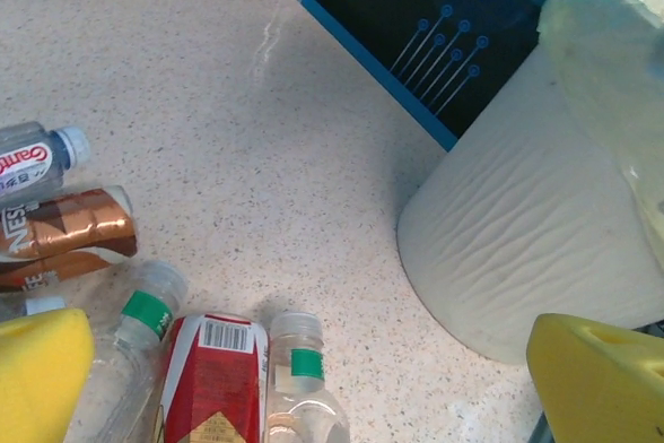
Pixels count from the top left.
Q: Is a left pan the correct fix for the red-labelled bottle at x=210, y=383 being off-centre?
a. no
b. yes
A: b. yes
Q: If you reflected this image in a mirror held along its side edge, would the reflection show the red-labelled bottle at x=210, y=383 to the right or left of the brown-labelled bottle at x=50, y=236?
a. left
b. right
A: a. left
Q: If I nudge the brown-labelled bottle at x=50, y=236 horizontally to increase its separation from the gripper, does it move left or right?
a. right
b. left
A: b. left
